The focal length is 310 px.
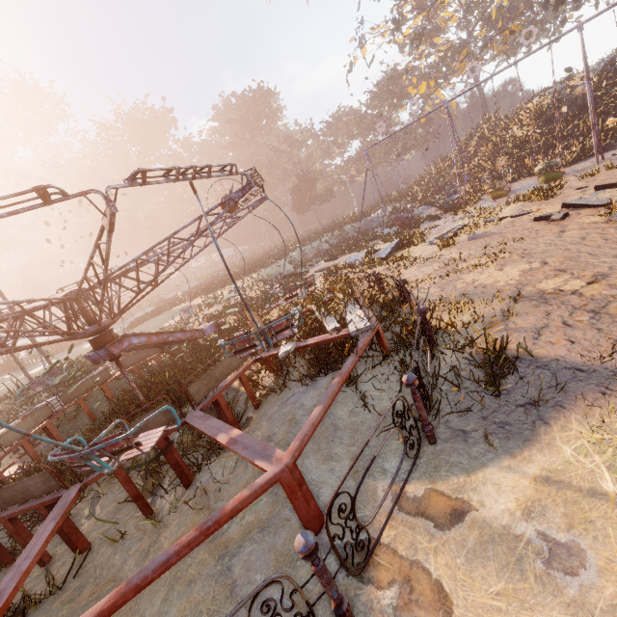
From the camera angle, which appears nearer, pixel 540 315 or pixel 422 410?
pixel 422 410

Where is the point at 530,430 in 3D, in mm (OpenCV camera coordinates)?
(2392, 1313, 3320)

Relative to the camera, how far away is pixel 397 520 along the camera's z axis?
3.12m

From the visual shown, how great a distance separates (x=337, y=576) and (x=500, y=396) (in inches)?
108

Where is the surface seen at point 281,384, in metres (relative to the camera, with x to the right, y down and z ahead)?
(-0.53, 1.50, 6.13)

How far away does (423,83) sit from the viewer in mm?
29281

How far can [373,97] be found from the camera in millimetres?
55281

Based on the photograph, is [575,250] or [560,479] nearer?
[560,479]

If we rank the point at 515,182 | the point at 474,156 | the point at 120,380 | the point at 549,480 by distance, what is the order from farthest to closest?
the point at 474,156
the point at 515,182
the point at 120,380
the point at 549,480

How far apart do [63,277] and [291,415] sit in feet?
237

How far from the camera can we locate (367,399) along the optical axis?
4.92 metres

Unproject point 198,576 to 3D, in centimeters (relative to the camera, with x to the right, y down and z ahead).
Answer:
(-124, 300, 346)

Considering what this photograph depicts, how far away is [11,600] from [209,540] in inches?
74.0

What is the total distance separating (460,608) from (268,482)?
1785 mm

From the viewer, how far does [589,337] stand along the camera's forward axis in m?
4.08

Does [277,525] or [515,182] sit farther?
[515,182]

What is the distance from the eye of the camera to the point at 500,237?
10648 millimetres

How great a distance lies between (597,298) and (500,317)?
132cm

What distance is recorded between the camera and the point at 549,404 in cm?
343

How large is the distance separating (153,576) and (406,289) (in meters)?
6.14

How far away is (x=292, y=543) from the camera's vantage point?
3334 mm

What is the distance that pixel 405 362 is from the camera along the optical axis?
5.09m

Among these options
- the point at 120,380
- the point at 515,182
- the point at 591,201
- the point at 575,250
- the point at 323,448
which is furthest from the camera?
the point at 515,182
